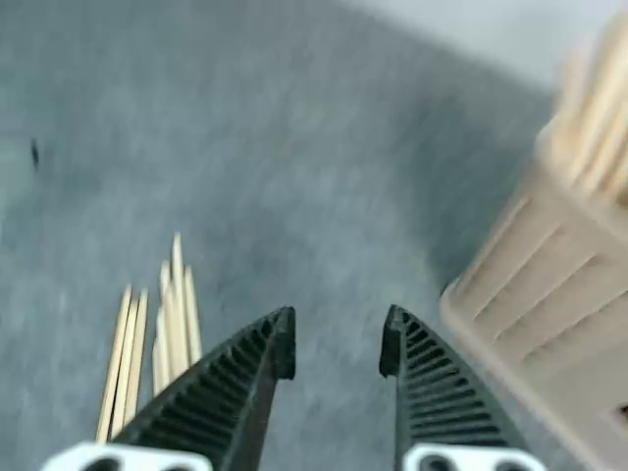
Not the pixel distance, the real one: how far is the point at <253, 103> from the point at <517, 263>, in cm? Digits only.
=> 26.0
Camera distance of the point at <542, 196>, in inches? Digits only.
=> 6.5
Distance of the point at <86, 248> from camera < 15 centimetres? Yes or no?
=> no
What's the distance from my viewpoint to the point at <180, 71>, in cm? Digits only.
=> 39.2
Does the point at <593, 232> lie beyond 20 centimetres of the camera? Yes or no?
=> no
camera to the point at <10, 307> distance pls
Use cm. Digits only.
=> 27.6
